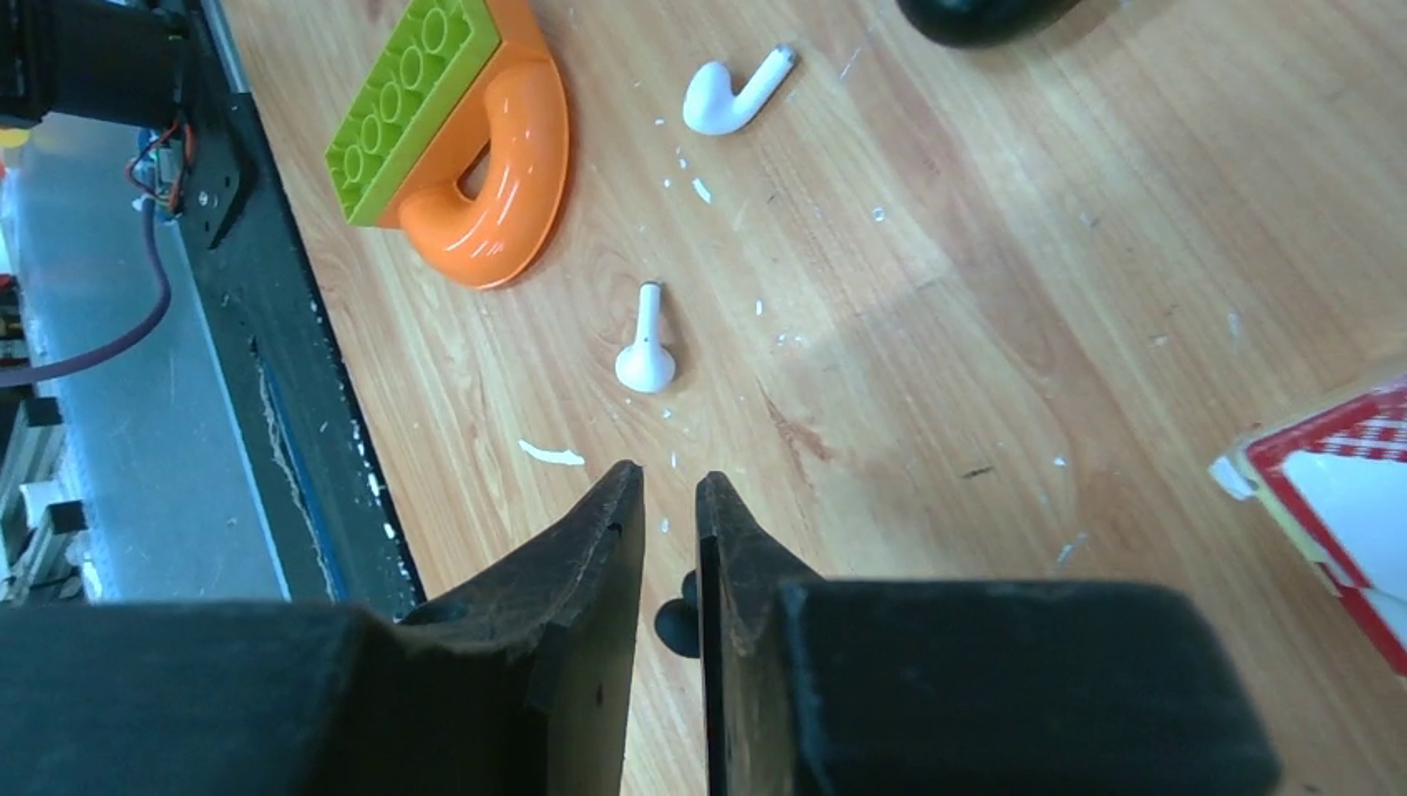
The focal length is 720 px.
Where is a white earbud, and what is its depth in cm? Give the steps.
Pixel: (642, 364)
Endpoints: (645, 284), (645, 392)
Apparent size = 392 − 284 = 108 px
Actual size ≈ 3.2 cm
Distance = focal length × actual size / apparent size = 720 × 3.2 / 108 = 21.3 cm
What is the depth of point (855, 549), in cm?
18.2
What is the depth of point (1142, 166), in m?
0.137
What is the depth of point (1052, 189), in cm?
14.7
